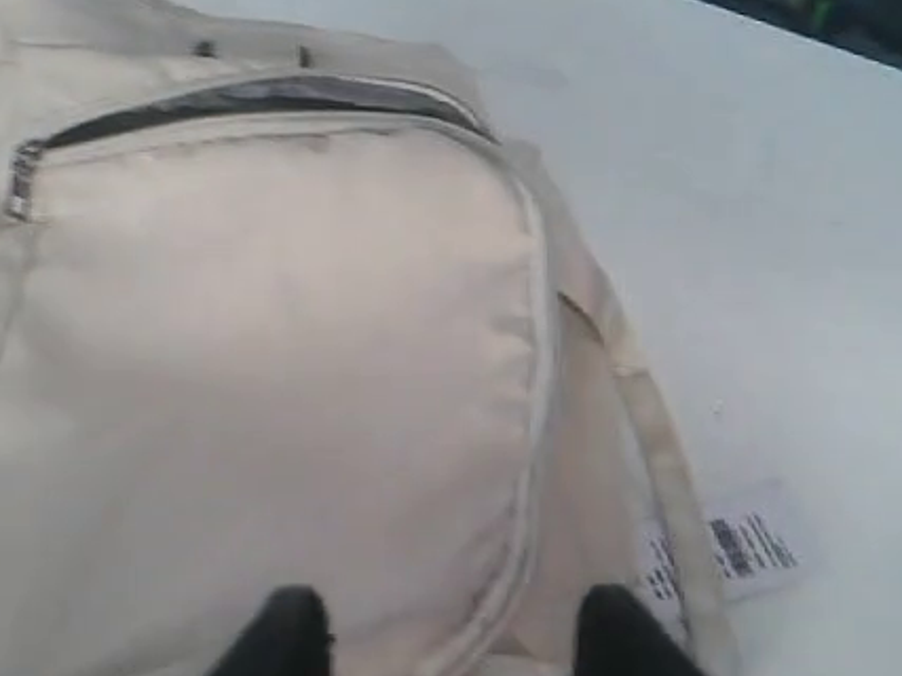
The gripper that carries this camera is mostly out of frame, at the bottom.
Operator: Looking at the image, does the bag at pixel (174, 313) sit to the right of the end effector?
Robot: no
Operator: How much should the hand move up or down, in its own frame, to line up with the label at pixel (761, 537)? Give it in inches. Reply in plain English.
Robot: It's 6.7 inches down.
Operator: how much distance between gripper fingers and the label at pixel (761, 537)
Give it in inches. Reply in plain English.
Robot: My estimate: 16.1 inches.
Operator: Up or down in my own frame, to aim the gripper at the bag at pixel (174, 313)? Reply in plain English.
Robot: It's down in the gripper's frame.
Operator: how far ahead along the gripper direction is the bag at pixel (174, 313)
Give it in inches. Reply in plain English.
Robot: Approximately 11.4 inches.
